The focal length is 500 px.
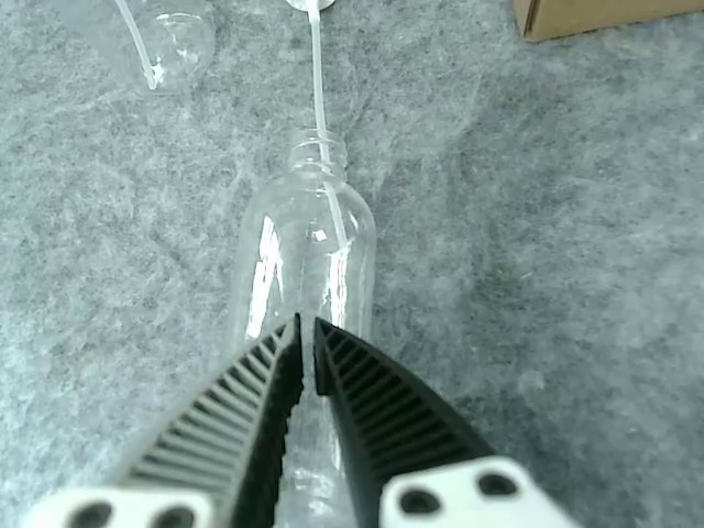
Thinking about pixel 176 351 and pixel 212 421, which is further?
pixel 176 351

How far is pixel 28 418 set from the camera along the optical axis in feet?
0.67

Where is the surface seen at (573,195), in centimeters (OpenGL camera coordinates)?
(8.2, 2.7, -18.3)

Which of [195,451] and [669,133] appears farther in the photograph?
[669,133]

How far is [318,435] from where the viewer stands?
0.490 feet

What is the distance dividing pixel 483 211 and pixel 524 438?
0.08 meters

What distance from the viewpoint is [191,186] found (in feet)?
0.70

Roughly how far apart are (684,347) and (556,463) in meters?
0.06

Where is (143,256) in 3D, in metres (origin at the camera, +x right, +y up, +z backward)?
(-0.087, 0.005, -0.211)

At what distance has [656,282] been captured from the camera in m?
0.17

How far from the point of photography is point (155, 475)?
87 mm

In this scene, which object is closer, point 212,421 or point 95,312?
point 212,421

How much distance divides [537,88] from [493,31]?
0.107ft

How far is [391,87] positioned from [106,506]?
181mm

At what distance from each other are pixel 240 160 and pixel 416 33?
0.09m

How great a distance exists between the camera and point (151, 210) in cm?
21.5

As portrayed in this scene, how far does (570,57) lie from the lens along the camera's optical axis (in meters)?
0.20

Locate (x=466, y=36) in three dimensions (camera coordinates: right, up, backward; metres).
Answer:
(0.049, 0.096, -0.207)

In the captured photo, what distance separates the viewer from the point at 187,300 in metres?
0.20

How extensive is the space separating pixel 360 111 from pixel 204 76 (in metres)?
0.08

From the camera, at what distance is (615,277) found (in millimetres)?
172
